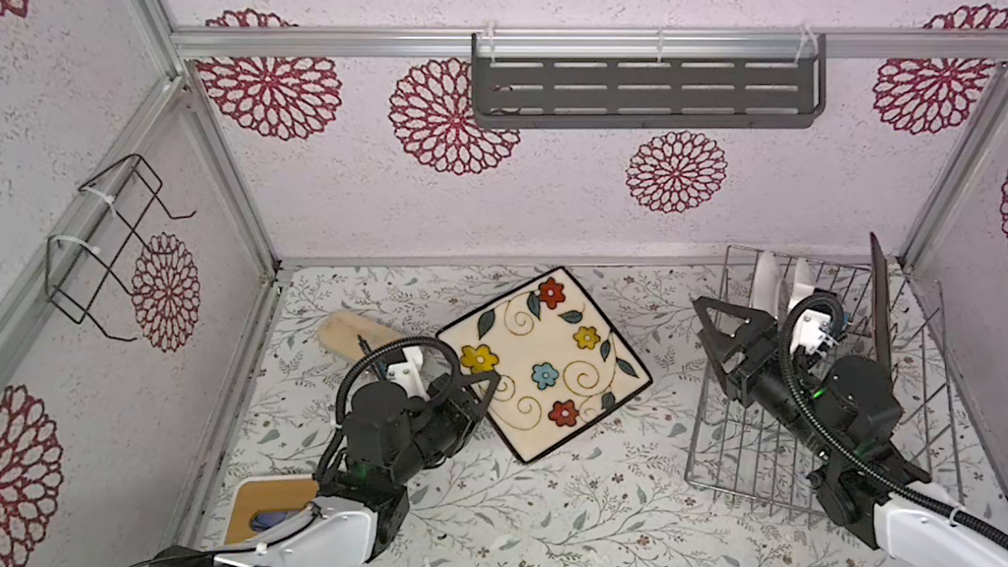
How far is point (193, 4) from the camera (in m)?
0.91
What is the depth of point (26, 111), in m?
0.71
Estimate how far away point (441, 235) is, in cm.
122.7
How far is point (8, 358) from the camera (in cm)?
65.0
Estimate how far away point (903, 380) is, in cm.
107.6
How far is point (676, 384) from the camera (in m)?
1.08
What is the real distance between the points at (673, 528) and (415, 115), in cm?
72.2
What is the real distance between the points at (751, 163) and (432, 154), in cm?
52.4
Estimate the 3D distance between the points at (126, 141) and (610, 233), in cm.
75.2
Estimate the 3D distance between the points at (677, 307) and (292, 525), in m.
0.77
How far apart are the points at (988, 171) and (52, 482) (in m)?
1.35
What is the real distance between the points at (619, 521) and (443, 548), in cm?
24.0
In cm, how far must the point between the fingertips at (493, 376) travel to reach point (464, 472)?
19.1
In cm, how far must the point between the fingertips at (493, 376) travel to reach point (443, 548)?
24.5
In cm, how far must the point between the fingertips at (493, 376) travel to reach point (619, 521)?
27.0
